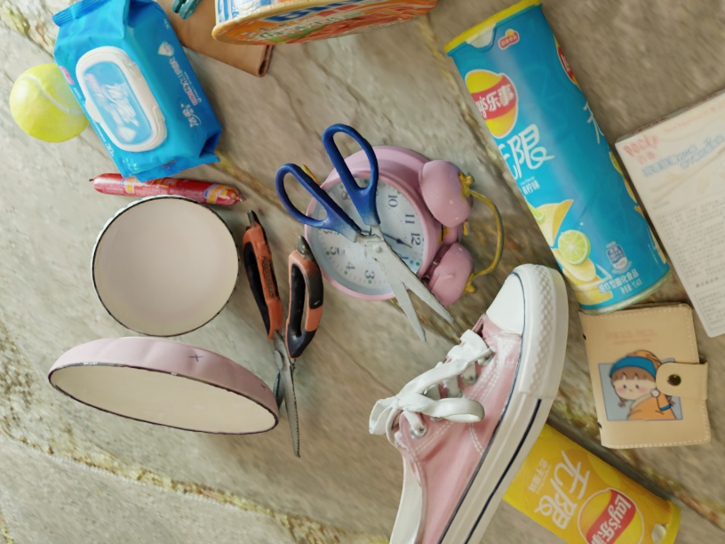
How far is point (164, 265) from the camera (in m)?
0.650
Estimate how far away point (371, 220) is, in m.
0.579
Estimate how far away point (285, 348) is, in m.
0.667
